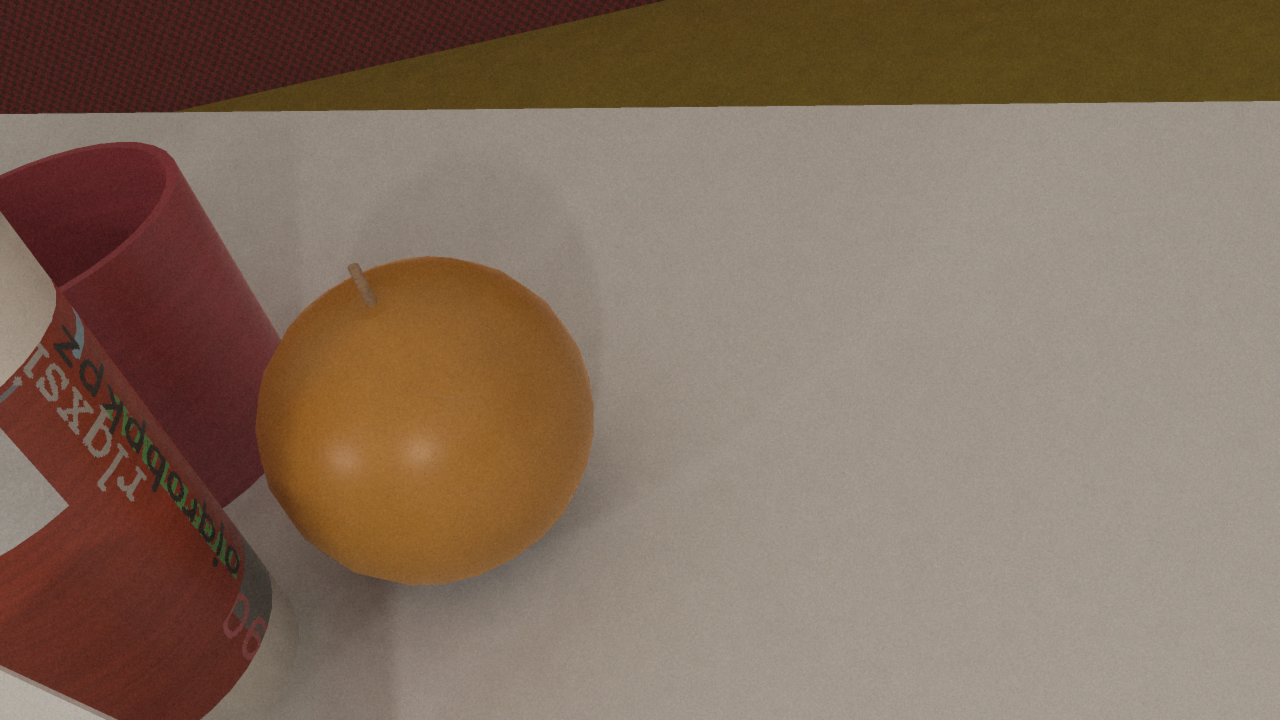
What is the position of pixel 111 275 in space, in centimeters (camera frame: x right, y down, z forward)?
(-12.8, -2.1, 26.0)

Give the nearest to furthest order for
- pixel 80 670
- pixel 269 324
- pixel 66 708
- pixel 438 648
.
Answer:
pixel 66 708
pixel 80 670
pixel 438 648
pixel 269 324

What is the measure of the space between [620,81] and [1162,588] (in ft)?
7.852

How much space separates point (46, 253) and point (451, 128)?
0.171 metres

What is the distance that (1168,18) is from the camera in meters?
2.164

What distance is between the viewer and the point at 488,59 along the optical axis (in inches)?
108.80

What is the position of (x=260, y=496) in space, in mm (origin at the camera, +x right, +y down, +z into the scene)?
(-108, 39, 305)

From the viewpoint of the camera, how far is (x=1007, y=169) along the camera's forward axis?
0.339 metres

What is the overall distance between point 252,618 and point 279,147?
28.4 centimetres

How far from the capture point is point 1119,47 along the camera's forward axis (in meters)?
2.126

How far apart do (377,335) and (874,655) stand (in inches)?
4.89

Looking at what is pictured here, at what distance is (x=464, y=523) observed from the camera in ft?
0.744

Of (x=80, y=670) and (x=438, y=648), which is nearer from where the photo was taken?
(x=80, y=670)

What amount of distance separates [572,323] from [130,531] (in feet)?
0.500

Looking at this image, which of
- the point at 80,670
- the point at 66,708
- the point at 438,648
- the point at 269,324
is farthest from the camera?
the point at 269,324

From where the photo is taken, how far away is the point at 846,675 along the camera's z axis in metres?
0.223

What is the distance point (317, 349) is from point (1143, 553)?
181 mm

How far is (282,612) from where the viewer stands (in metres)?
0.258

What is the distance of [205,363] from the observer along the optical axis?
28.8 cm

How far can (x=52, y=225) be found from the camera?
0.324 meters

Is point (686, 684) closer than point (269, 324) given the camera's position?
Yes

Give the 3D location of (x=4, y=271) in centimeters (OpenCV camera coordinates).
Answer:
(-11.0, -1.5, 18.5)

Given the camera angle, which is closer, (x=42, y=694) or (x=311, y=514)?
(x=42, y=694)
